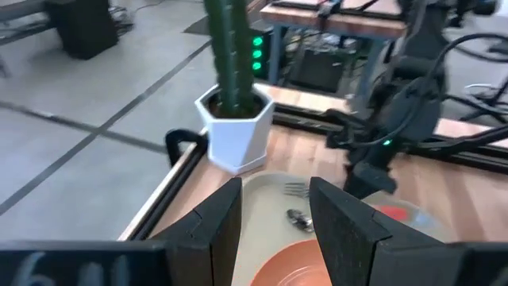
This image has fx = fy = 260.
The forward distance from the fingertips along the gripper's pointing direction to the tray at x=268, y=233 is 10.1 inches.
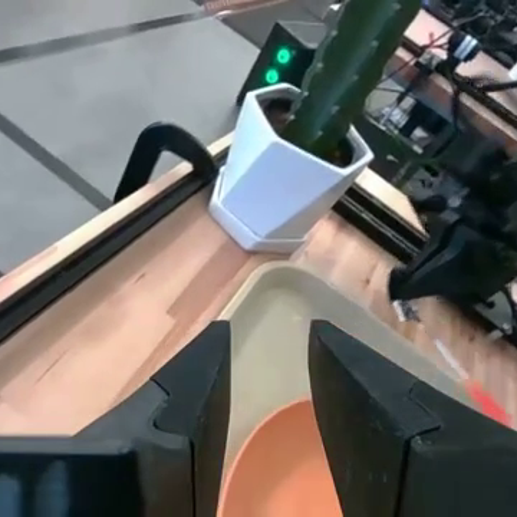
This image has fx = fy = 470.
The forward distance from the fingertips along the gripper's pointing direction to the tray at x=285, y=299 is 14.1 inches.
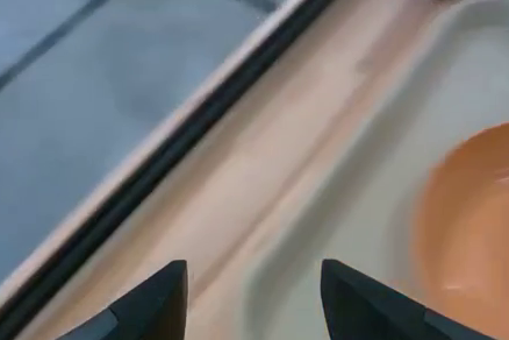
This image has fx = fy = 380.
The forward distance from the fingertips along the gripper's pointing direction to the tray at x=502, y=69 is 11.6 inches.
